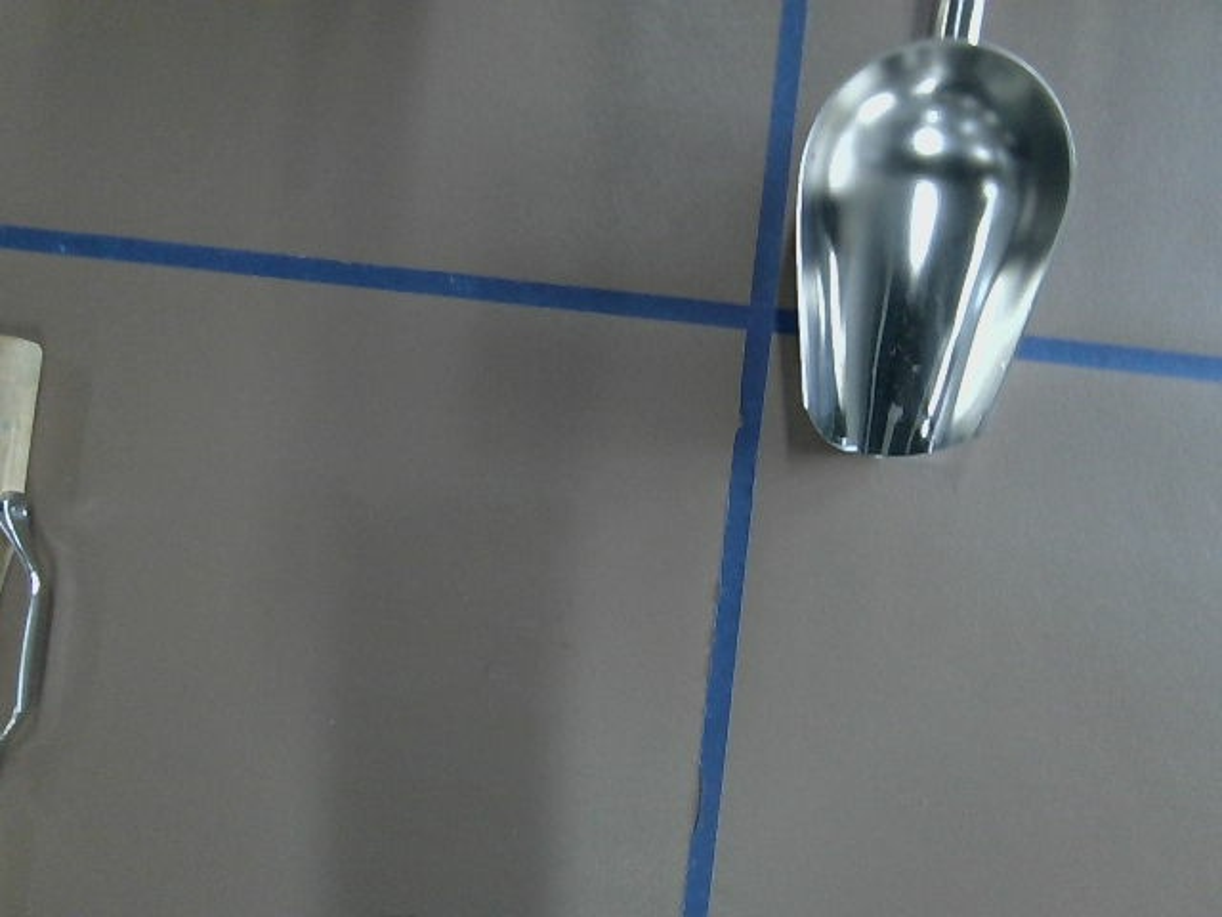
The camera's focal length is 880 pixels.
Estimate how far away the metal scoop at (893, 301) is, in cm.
31.6
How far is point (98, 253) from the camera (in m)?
0.36
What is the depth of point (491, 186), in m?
0.36
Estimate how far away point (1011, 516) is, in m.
0.35
